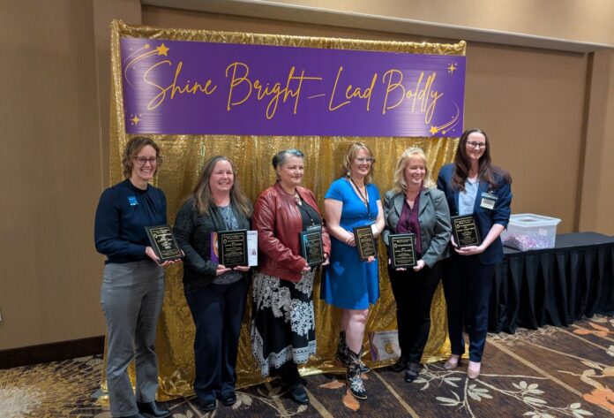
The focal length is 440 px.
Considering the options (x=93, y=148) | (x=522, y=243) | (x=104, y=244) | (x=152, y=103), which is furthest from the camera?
(x=522, y=243)

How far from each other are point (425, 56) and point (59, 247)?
116 inches

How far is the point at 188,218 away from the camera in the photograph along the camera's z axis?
8.08 feet

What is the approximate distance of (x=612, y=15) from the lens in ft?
14.8

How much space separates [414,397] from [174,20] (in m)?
3.03

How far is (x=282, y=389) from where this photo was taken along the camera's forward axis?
288 cm

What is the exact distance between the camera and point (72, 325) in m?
3.27

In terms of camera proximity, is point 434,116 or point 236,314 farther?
point 434,116

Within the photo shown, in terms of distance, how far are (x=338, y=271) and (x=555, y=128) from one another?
3288mm

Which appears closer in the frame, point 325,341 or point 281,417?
point 281,417

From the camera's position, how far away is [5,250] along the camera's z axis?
3029 mm

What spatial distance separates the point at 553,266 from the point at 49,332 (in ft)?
13.6

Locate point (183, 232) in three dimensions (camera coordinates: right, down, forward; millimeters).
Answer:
(-700, 134, 2457)

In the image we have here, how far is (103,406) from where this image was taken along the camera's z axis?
267 cm

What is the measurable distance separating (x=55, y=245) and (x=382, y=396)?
98.6 inches

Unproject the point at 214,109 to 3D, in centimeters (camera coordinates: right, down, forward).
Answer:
(-57, -62, 269)

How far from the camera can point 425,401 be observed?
2738 millimetres

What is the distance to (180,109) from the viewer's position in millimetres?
2621

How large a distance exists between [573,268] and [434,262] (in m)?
1.92

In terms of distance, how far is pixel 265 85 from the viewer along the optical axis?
276 cm

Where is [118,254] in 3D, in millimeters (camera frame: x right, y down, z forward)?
(-927, 226, 2143)

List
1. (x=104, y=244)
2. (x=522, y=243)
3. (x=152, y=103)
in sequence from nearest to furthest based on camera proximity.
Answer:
(x=104, y=244) < (x=152, y=103) < (x=522, y=243)

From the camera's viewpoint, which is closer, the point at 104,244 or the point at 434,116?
the point at 104,244
